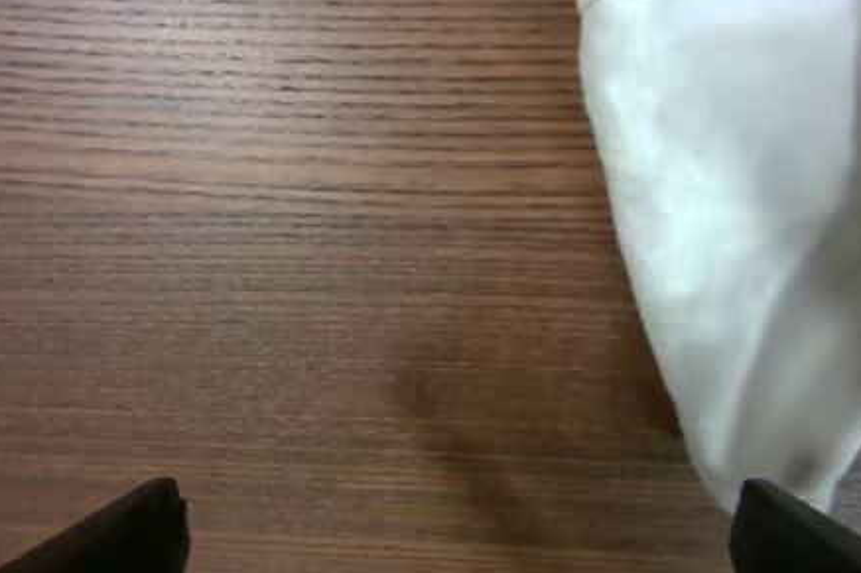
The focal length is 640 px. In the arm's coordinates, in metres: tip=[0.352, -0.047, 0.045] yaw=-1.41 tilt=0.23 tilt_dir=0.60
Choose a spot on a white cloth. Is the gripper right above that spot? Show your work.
White cloth: at (838, 73)
Going straight down, the gripper lands at: (484, 371)
Gap right in the picture ≈ 0.070 m
Gap up in the picture ≈ 0.068 m
Picture right, in the arm's axes = (cos(yaw), sin(yaw)) = (cos(-1.41), sin(-1.41)) = (0.160, -0.987)
Picture up, in the arm's axes = (-sin(yaw), cos(yaw)) = (0.987, 0.160)
Move = gap right * picture right + gap up * picture up = 0.070 * (0.160, -0.987) + 0.068 * (0.987, 0.160) = (0.078, -0.058) m
New position = tip + move = (0.352, -0.047) + (0.078, -0.058) = (0.430, -0.105) m
Distance to move = sqrt(0.078^2 + (-0.058)^2) = 0.097 m
Lined up (within 0.02 m)? 0.097 >= 0.02, so no
